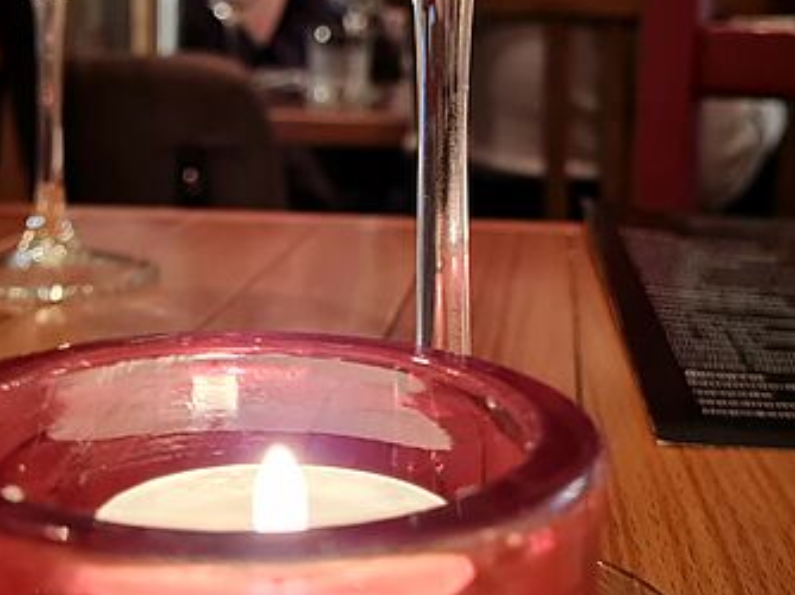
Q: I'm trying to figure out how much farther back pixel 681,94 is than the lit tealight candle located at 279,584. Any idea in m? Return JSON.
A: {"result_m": 0.607}
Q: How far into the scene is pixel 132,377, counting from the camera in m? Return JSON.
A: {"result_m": 0.261}
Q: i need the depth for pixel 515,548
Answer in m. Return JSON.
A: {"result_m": 0.223}
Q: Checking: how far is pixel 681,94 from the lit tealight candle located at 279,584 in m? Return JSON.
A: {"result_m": 0.619}
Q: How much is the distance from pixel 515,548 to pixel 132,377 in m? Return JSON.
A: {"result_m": 0.061}
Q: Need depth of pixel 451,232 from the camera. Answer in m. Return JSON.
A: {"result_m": 0.338}
